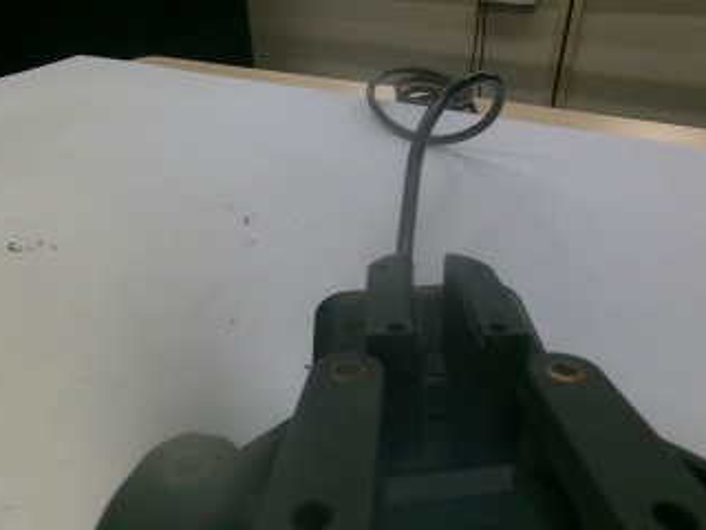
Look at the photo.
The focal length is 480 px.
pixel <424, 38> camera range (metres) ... 1.400
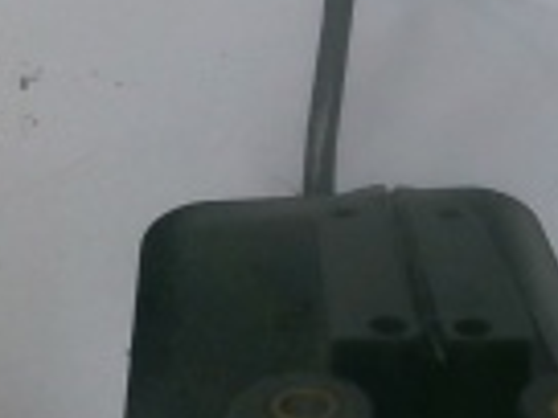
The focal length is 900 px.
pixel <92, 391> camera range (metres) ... 0.182
